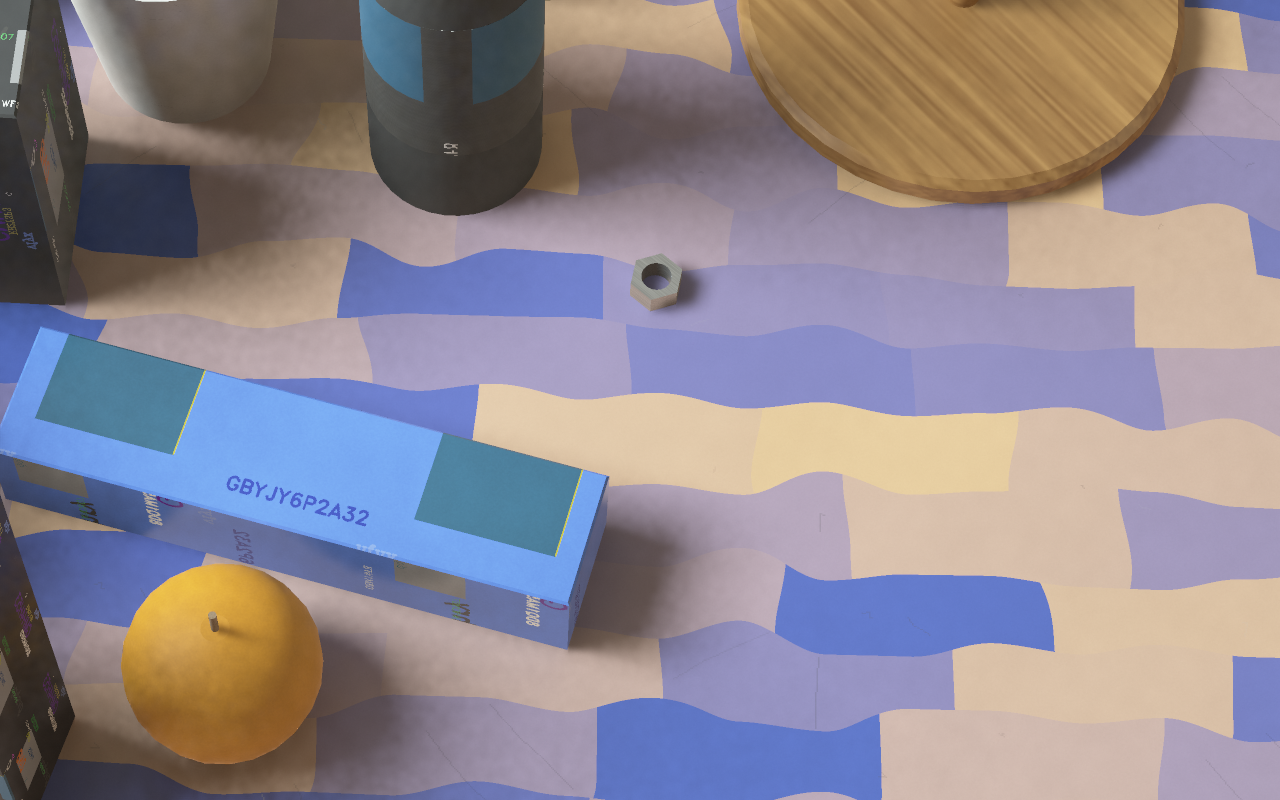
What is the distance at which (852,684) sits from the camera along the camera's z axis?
1.02 metres

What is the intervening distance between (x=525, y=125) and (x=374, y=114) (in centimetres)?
5.1

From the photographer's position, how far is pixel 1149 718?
3.328ft

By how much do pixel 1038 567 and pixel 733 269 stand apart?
0.484 ft

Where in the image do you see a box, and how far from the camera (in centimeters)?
(303, 487), 99.8 centimeters

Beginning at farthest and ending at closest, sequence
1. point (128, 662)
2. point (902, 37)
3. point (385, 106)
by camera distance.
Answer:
point (902, 37) → point (385, 106) → point (128, 662)

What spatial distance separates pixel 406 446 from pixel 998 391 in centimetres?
20.5

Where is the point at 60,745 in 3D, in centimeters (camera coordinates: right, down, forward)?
(-18.2, 10.8, 99.2)

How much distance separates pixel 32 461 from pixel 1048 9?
390 mm

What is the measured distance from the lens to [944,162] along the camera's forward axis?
108.9 centimetres

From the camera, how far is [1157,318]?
1080mm

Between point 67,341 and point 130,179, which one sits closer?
point 67,341

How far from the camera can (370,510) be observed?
1.00m

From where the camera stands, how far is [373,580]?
3.311 feet

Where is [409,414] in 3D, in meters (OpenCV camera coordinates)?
(-0.077, 0.005, 1.053)

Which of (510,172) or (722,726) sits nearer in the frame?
(722,726)

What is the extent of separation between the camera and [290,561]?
101.4 centimetres

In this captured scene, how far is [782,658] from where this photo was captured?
1019 mm
